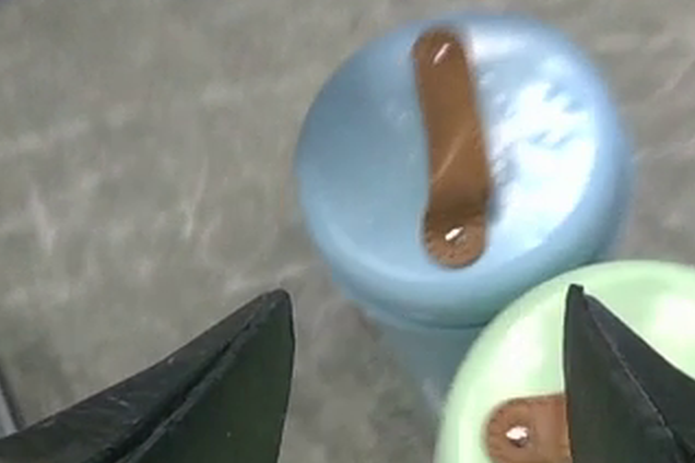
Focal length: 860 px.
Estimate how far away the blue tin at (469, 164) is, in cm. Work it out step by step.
Actual span ≈ 10.6 cm
Edges: (336, 284), (587, 59)
Span in pixels = √((587 − 336)² + (284 − 59)²) = 337 px
Depth = focal length × actual span / span in pixels = 860 × 10.6 / 337 = 27.1 cm
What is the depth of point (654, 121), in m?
0.456
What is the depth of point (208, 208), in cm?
47.6
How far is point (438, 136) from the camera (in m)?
0.251
